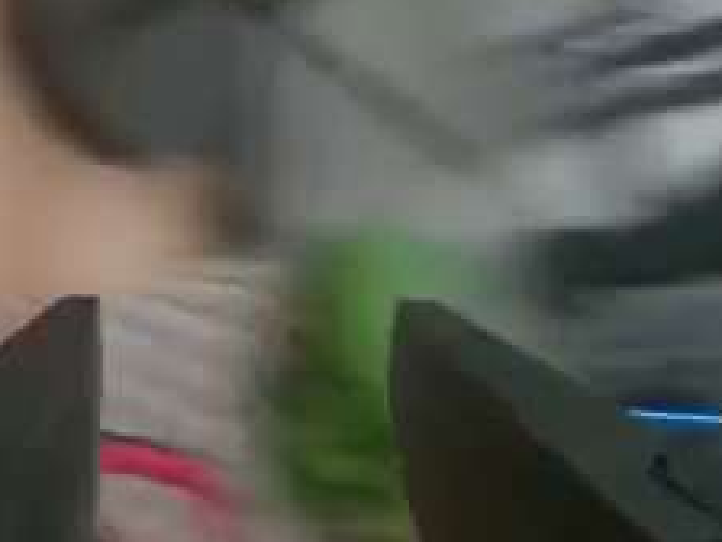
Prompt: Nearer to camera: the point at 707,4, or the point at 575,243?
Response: point at 707,4

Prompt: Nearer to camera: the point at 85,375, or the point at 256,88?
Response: point at 85,375

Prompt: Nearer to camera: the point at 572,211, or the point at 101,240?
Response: point at 101,240

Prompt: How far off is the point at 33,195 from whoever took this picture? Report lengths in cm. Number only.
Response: 45.4

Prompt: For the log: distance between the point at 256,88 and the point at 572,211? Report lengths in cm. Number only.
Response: 280.8

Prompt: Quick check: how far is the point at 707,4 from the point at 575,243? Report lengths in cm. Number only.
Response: 274.5

